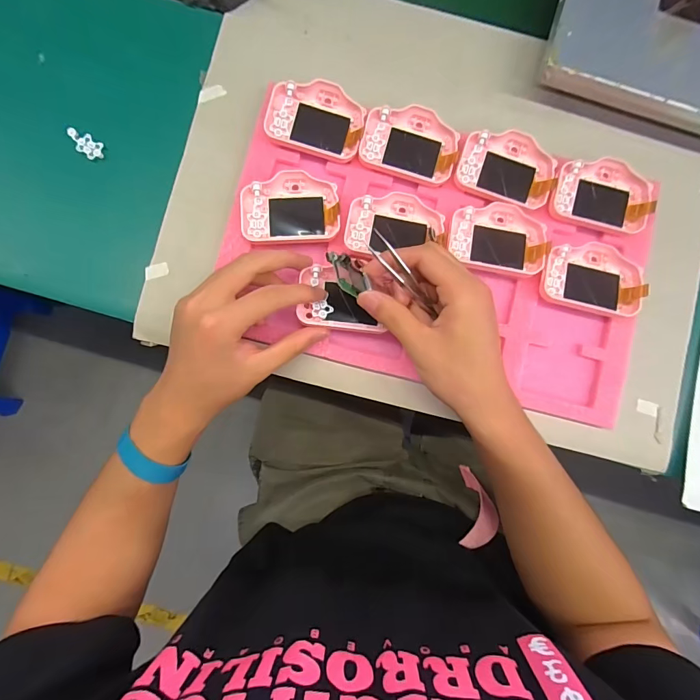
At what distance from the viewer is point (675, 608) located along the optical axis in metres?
1.062

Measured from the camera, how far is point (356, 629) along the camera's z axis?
27.4cm

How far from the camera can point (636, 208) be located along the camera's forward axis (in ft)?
1.157

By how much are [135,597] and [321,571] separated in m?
0.172

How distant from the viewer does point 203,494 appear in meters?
0.980

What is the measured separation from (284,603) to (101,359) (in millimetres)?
1111

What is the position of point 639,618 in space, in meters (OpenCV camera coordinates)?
(0.235, 0.217, 0.320)

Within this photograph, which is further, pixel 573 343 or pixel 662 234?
pixel 662 234

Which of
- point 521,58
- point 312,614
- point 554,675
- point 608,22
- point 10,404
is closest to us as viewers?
point 554,675

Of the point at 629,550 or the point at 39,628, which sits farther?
the point at 629,550

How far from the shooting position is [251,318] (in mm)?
295

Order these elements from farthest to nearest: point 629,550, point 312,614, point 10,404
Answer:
point 629,550 → point 10,404 → point 312,614

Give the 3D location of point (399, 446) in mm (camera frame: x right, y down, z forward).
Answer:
(68, 131, 541)

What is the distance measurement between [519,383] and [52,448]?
1339 millimetres

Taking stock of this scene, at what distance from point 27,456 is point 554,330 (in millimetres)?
1419

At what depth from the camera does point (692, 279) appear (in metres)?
0.373

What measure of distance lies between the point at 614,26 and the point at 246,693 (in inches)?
22.27

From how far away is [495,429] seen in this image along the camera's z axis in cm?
29.7

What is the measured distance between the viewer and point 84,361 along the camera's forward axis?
1146mm

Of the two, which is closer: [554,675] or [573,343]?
[554,675]

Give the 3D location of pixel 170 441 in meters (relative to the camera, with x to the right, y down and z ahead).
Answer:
(-0.145, 0.074, 0.319)

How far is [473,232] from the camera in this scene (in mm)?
353

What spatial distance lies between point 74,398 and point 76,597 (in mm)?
1043
